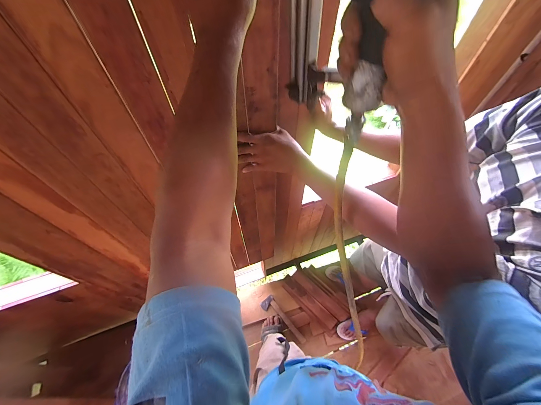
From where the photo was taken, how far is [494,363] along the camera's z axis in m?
0.204

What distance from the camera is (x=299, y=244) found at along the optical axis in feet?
4.725

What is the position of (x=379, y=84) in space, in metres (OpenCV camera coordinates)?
(0.109, -0.118, 0.233)

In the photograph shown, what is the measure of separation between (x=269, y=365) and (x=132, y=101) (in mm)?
661

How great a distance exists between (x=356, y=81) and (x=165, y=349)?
0.288m

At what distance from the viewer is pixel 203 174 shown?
227 mm

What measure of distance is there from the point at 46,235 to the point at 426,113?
77.1 cm

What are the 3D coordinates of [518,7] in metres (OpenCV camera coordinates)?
(0.623, -0.490, 0.585)

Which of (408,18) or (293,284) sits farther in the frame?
(293,284)

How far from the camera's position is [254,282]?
151.5cm

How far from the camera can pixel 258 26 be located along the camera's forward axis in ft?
1.177

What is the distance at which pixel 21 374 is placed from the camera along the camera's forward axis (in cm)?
105.9

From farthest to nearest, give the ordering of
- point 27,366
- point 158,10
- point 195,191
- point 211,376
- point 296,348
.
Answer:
point 27,366 > point 296,348 > point 158,10 > point 195,191 > point 211,376

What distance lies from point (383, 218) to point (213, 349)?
36.3 cm

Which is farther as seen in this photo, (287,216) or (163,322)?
(287,216)

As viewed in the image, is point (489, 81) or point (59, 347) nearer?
point (489, 81)

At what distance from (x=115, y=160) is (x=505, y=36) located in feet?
3.434

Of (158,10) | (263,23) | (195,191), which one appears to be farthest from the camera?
(263,23)

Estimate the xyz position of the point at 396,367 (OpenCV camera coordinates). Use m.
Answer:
(0.654, 0.856, 1.211)

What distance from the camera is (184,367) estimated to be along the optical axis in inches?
6.11

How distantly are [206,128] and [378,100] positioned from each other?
0.180m

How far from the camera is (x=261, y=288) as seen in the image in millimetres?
1466

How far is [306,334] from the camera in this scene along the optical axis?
131.7 centimetres
